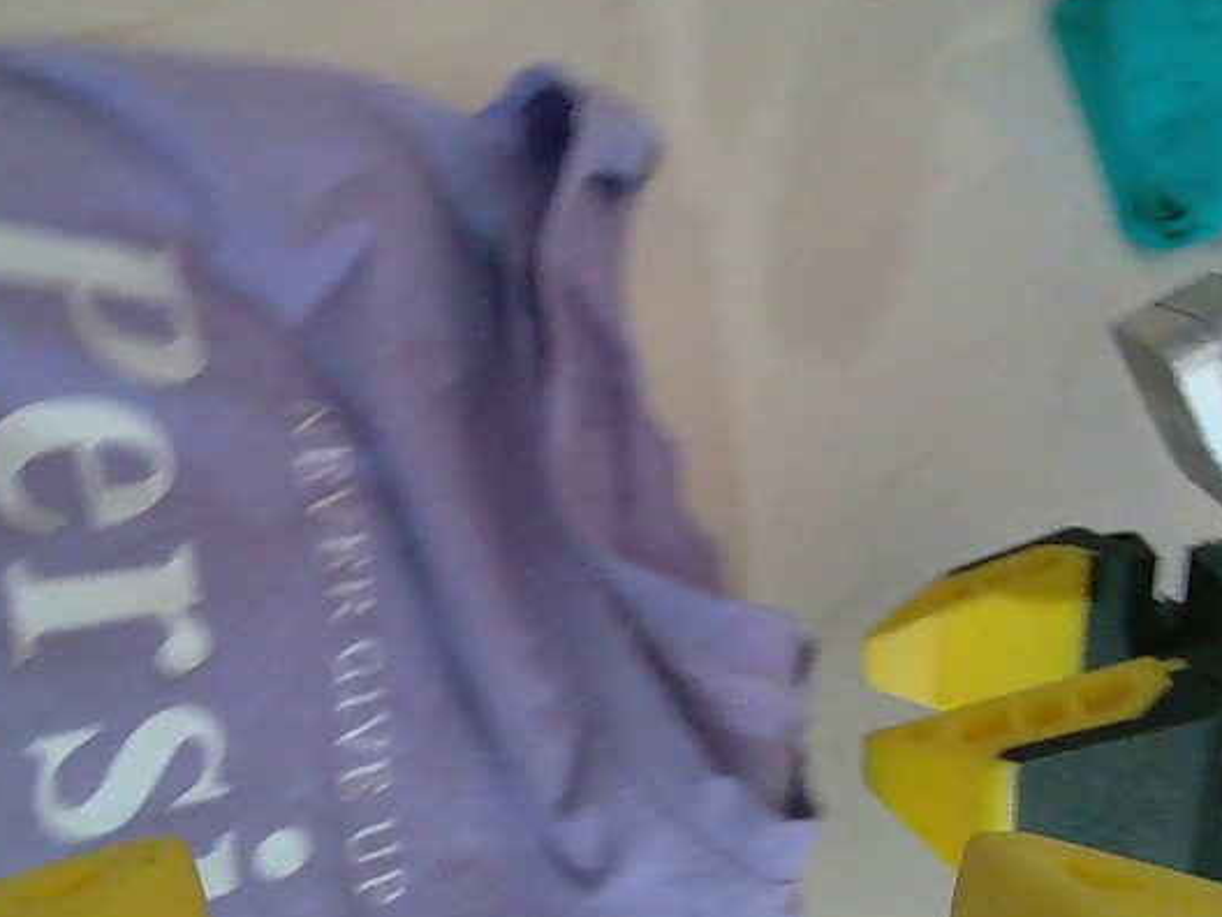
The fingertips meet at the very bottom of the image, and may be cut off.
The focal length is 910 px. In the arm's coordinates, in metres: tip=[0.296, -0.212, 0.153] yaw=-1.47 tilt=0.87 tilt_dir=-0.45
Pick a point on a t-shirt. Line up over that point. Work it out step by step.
T-shirt: at (255, 526)
Spot straight below the gripper: (285, 837)
Error right in the picture ≈ -0.015 m
Error up in the picture ≈ 0.062 m
Picture right, in the arm's axes = (cos(yaw), sin(yaw)) = (cos(-1.47), sin(-1.47)) = (0.101, -0.995)
Picture up, in the arm's axes = (-sin(yaw), cos(yaw)) = (0.995, 0.101)
Move = error right × picture right + error up × picture up = -0.015 × (0.101, -0.995) + 0.062 × (0.995, 0.101) = (0.060, 0.021) m
Target = tip + move = (0.296, -0.212) + (0.060, 0.021) = (0.356, -0.191) m
Distance to move = √(0.060² + 0.021²) = 0.064 m
Already lined up (within 0.02 m)? 0.064 ≥ 0.02, so no
